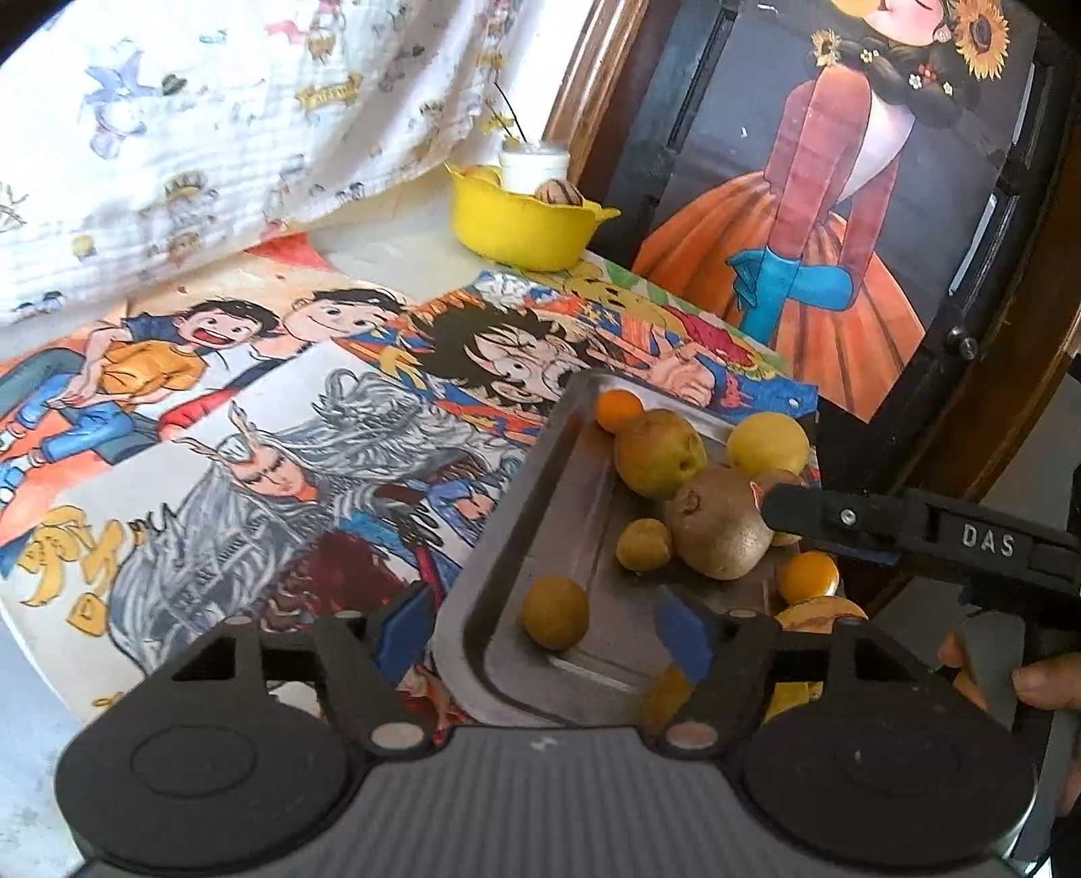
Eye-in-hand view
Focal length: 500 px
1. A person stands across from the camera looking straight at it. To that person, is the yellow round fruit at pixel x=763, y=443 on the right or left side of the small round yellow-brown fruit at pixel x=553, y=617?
left
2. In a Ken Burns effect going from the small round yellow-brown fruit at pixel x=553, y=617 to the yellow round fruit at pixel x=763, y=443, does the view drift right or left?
right
